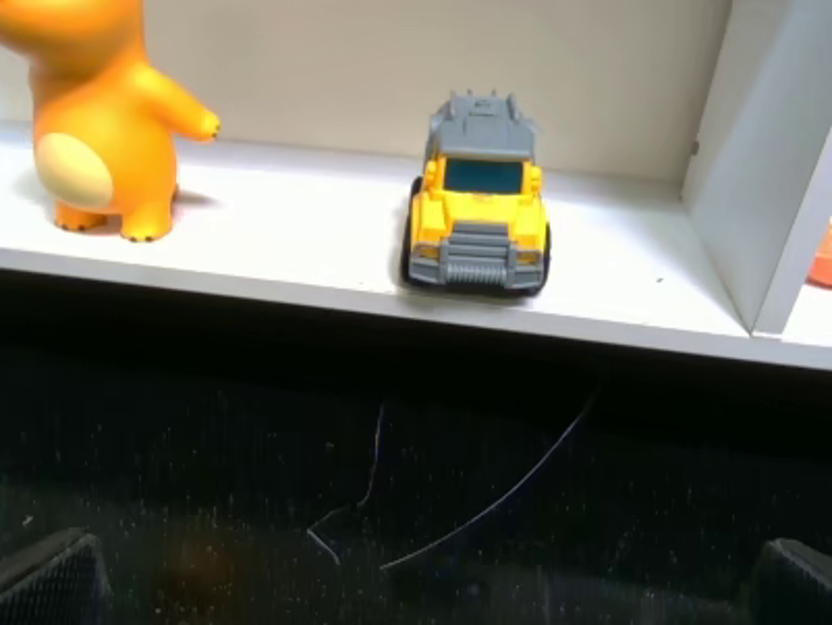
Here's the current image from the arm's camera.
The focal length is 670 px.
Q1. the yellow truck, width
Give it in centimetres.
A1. 5.3 cm

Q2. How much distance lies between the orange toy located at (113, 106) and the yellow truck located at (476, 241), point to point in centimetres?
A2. 17.5 cm

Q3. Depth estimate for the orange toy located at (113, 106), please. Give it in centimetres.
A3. 30.0 cm

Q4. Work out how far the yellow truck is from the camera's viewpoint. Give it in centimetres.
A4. 26.8 cm

